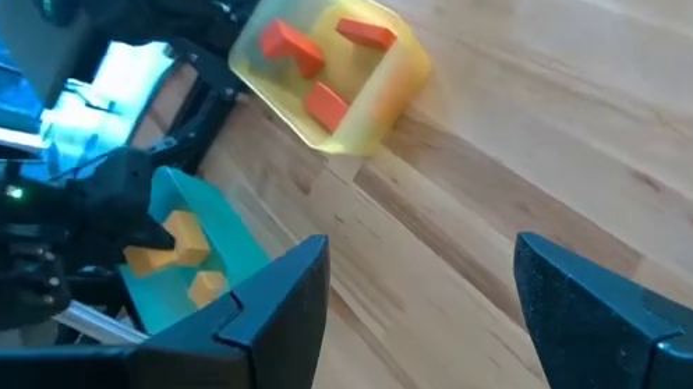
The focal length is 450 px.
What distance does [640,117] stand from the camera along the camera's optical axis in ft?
0.927

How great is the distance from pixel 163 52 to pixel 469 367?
0.604m

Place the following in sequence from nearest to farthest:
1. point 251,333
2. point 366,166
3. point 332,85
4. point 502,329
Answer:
point 251,333 → point 502,329 → point 366,166 → point 332,85

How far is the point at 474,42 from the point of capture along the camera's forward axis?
0.370 m

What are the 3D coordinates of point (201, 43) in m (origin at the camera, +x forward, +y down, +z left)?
(0.504, -0.166, 0.159)

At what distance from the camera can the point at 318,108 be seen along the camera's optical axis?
44.7 cm

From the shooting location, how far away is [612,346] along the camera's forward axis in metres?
0.066

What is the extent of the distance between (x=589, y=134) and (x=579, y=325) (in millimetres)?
269

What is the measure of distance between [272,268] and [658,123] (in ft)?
0.962

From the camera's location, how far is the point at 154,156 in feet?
1.772

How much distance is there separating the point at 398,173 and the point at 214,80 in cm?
28.1

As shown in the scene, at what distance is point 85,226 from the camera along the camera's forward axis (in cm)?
36.6

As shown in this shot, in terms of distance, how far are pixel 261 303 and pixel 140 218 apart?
1.086 ft

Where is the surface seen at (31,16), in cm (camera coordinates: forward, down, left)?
(90.9, -34.8, 61.1)

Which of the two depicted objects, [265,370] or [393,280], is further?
[393,280]

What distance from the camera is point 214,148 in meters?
0.577

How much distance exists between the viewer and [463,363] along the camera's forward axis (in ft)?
1.085

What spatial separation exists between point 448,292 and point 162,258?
0.294 m

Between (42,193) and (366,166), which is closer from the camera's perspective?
(42,193)

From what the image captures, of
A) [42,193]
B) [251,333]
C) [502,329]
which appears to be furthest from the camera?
[42,193]

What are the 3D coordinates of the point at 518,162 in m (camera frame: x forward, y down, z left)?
(0.331, -0.024, -0.129)

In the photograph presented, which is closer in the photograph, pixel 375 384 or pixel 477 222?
pixel 477 222

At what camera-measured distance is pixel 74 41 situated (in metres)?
0.766
